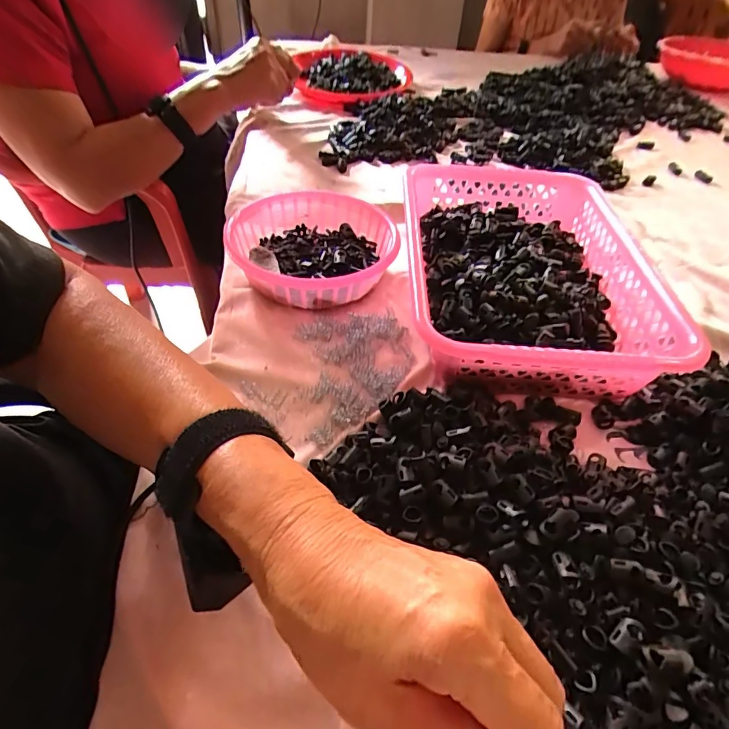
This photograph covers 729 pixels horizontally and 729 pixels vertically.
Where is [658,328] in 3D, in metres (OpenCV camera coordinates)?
(0.243, -0.029, 0.387)

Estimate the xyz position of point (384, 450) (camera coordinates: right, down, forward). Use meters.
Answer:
(0.014, 0.062, 0.334)

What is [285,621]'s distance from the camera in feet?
0.598

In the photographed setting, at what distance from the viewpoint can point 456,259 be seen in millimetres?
454

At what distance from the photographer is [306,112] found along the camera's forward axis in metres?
0.806

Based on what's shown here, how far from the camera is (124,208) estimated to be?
0.663 meters

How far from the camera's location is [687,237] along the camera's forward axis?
0.593 m

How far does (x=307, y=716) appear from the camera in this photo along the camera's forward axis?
9.39 inches

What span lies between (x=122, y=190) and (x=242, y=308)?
30.5 cm

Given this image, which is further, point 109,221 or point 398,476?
point 109,221

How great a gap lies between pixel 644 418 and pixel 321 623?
0.316 meters

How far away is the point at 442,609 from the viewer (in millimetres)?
167

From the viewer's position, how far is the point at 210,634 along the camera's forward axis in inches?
10.30

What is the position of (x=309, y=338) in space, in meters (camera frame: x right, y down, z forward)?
(-0.050, -0.024, 0.429)

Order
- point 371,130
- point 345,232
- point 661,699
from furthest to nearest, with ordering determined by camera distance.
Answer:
1. point 371,130
2. point 345,232
3. point 661,699

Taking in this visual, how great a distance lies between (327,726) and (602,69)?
122.2 cm

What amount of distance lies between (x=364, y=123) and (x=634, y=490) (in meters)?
0.674

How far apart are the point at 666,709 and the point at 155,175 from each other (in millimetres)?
712

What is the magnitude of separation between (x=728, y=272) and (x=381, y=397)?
0.465 metres

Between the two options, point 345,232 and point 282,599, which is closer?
point 282,599

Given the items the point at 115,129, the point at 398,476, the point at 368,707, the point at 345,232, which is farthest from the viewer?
the point at 115,129

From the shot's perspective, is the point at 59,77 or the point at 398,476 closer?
the point at 398,476

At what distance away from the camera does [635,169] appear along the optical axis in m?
0.726
